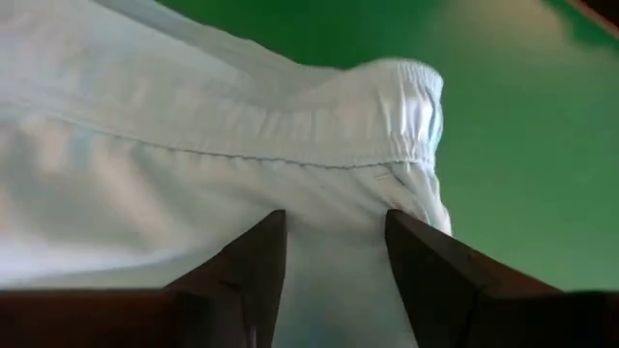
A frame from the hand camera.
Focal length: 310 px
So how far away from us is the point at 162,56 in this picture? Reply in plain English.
The z-distance from the camera to the point at 162,56 is 153 mm.
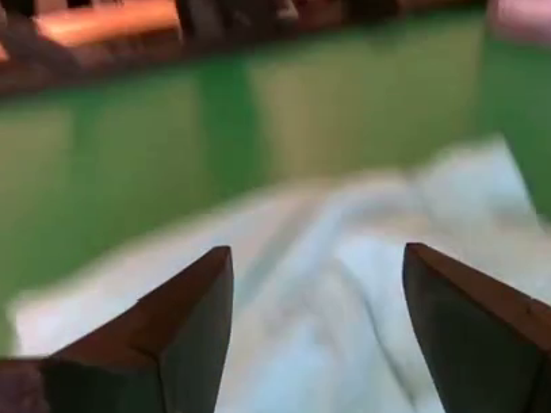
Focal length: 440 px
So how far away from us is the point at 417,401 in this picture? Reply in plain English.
The z-distance from the camera to the point at 417,401 is 191 mm.
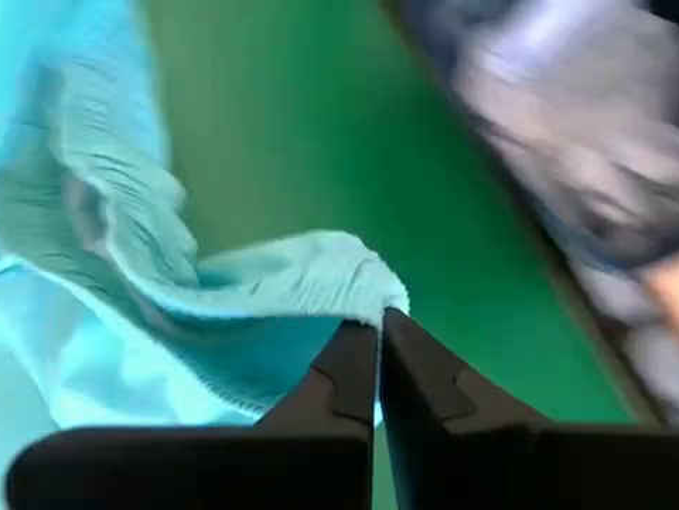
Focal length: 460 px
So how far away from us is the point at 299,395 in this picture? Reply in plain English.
The z-distance from the camera to the point at 299,395 is 64 mm.
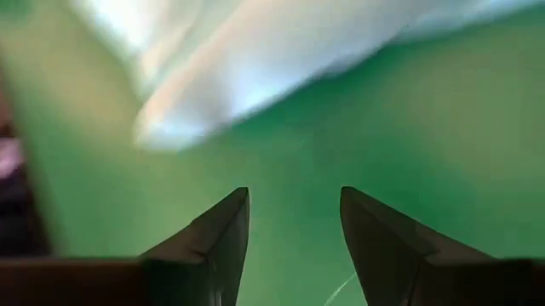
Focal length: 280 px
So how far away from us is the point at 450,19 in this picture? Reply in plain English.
The z-distance from the camera to the point at 450,19 is 111 mm.
